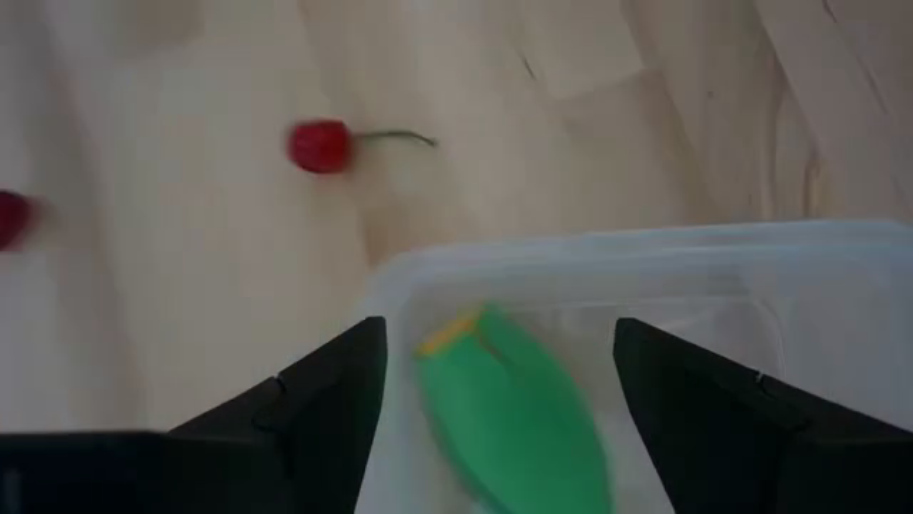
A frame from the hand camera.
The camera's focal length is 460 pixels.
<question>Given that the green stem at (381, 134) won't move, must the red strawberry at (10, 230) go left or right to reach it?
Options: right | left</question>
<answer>right</answer>
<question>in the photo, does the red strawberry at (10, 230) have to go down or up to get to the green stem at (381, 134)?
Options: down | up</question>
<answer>up</answer>
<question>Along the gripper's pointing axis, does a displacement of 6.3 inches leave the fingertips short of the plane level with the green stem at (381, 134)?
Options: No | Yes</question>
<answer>No</answer>
